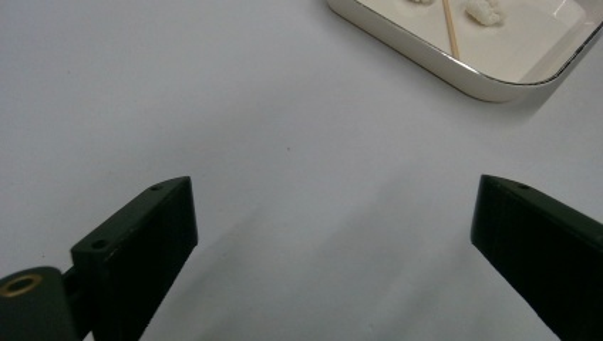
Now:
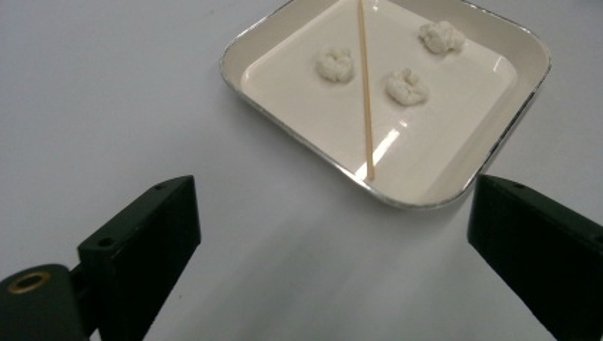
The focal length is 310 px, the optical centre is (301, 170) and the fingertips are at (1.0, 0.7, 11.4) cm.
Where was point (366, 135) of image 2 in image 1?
[450, 40]
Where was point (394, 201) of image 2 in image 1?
[492, 78]
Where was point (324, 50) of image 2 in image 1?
out of view
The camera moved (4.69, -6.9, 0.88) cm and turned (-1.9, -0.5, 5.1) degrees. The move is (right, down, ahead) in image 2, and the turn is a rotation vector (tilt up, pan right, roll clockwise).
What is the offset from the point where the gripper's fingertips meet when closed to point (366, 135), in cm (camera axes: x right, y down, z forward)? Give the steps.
In image 1: (450, 40)
Lens distortion: small
With the camera's turn undone = (450, 40) rotated by (1.9, 0.5, -5.1) degrees = (443, 14)
Disparity in y = 14 - 135 = -121 px
Pixels from centre = 14 - 170 = -156 px
Depth = (focal length * move down - pixels from centre * move ahead) / disparity = (310 * (-6.9) - (-156) * 0.88) / (-121) = (-2139 - (-137.28)) / (-121) = -2001.72 / (-121) = 16.5 cm
Right of the camera = (x - centre x) * depth / focal length = (366 - 301) * 16.5 / 310 = 3.5 cm
Down from the camera = (y - centre y) * depth / focal length = (135 - 170) * 16.5 / 310 = -1.9 cm
Offset = (right, down, depth) - fingertips = (3.5, -1.9, 16.5) - (1.0, 0.7, 11.4) = (2.5, -2.6, 5.1) cm
If I closed now, would that point be between the fingertips? no
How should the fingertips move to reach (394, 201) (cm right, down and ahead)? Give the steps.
In image 1: (492, 78)
Lens distortion: small
With the camera's turn undone = (492, 78) rotated by (1.9, 0.5, -5.1) degrees = (488, 49)
Disparity in y = 49 - 201 = -152 px
Pixels from centre = 49 - 170 = -121 px
Depth = (focal length * move down - pixels from centre * move ahead) / disparity = (310 * (-6.9) - (-121) * 0.88) / (-152) = (-2139 - (-106.48)) / (-152) = -2032.52 / (-152) = 13.4 cm
Right of the camera = (x - centre x) * depth / focal length = (394 - 301) * 13.4 / 310 = 4.0 cm
Down from the camera = (y - centre y) * depth / focal length = (201 - 170) * 13.4 / 310 = 1.3 cm
Offset = (right, down, depth) - fingertips = (4.0, 1.3, 13.4) - (1.0, 0.7, 11.4) = (3.0, 0.6, 2.0) cm
If I closed now, would that point be between the fingertips? no
